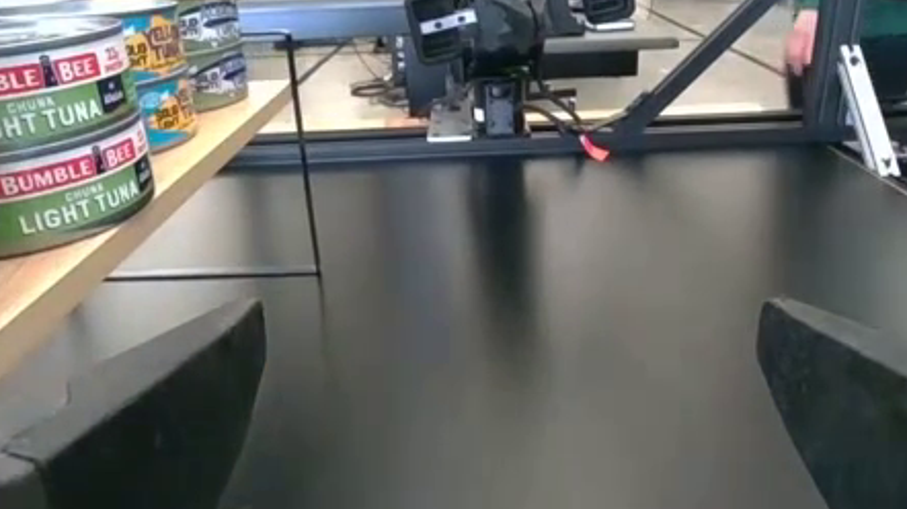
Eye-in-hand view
**Question:** How far would my fingertips travel in a straight line to get to the gold-lidded round tin seen at (50, 193) (cm)?
**Answer:** 17.5 centimeters

